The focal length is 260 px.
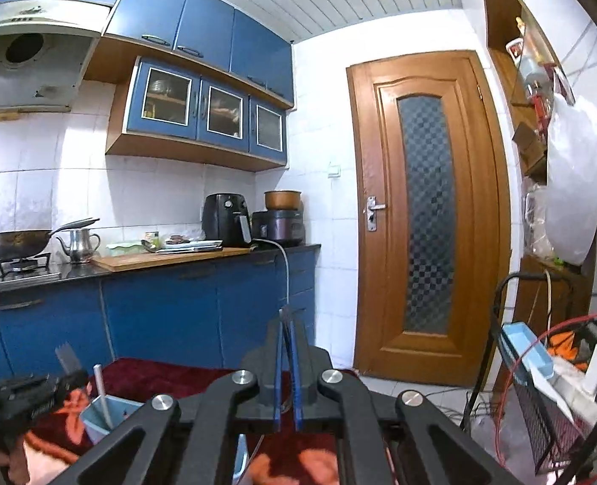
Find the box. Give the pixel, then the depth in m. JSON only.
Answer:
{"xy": [106, 421], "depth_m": 0.197}

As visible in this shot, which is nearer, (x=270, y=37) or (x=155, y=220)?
(x=155, y=220)

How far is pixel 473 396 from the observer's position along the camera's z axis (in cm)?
41.1

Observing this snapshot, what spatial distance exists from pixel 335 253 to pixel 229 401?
153.5 centimetres

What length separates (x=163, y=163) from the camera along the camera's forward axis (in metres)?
1.271

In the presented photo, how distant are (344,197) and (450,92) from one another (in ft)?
3.014

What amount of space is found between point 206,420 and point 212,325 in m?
1.024

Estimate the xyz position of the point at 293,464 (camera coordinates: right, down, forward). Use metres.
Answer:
(-0.001, 0.285, 0.246)

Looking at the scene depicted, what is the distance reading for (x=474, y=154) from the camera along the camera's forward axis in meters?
1.060

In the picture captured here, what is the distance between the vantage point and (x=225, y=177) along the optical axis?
1654mm

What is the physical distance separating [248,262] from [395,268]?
0.752 meters

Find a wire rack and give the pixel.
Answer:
(534,393)

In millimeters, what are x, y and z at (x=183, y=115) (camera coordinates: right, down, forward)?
(-530, -615, 1043)

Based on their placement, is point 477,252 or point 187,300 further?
point 477,252

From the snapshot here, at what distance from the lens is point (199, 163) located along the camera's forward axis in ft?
4.840

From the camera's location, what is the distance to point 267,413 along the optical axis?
65 millimetres

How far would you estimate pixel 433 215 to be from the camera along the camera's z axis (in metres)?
1.205

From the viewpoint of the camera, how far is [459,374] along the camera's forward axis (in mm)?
1116

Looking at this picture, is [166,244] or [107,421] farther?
[166,244]
